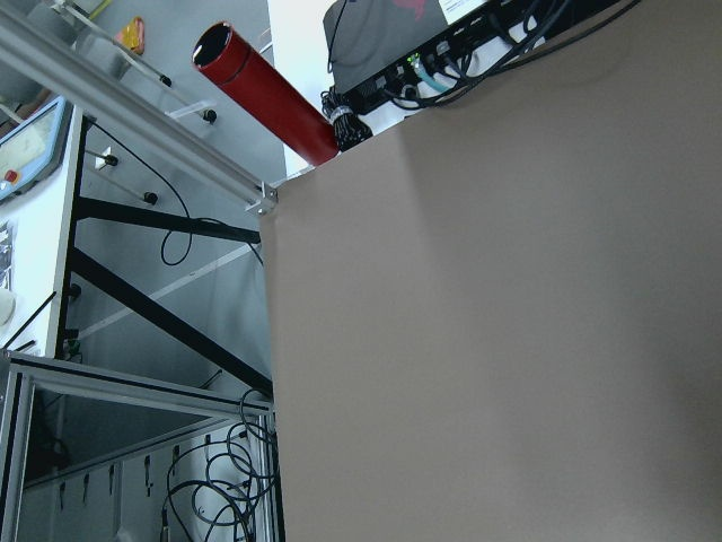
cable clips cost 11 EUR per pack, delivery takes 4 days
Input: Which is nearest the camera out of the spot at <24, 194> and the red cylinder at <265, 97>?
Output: the red cylinder at <265, 97>
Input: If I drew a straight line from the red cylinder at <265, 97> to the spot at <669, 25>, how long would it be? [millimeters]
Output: 407 mm
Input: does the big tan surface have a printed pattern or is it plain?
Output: It's plain, with no printed pattern.
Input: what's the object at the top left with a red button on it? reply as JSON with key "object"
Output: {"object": "light-blue and white panel with a red button"}
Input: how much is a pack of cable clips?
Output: A pack of cable clips costs 11 EUR.
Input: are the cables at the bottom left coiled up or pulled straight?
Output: They're loosely coiled in loops.
